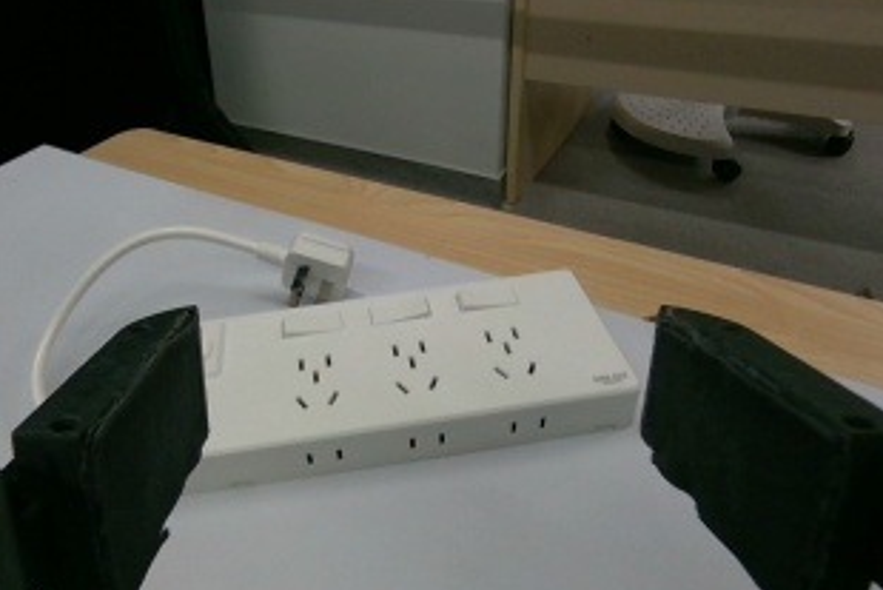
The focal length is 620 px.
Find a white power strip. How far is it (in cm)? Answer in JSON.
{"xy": [442, 371], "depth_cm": 27.5}
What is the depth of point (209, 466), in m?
0.26
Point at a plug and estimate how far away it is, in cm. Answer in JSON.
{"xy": [317, 272], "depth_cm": 34.0}
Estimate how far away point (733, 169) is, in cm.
157.2
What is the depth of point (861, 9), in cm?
102.1
